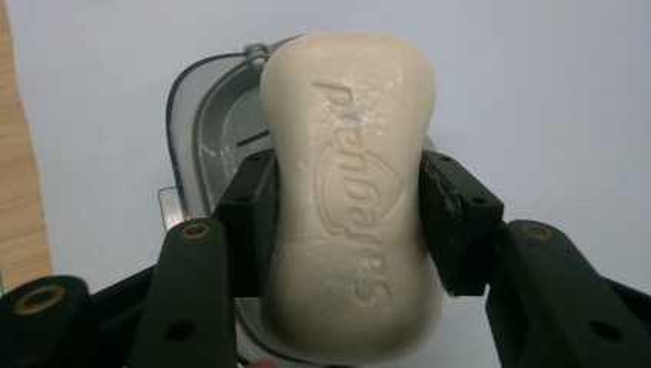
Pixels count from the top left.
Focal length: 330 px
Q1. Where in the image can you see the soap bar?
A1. (349, 207)

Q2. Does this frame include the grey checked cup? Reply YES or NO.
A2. NO

